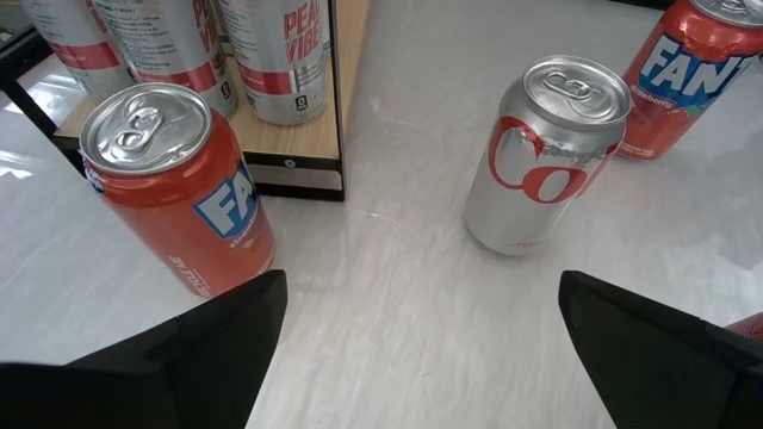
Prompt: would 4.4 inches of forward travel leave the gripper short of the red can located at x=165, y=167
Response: nope

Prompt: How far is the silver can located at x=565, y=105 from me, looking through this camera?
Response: 7.4 inches

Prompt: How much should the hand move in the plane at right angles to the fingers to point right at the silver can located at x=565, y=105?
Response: right by 3.1 inches; up by 1.7 inches

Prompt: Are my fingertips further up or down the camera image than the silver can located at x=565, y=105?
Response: down

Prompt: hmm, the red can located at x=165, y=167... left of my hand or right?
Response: left

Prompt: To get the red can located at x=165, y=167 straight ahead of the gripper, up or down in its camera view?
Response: up

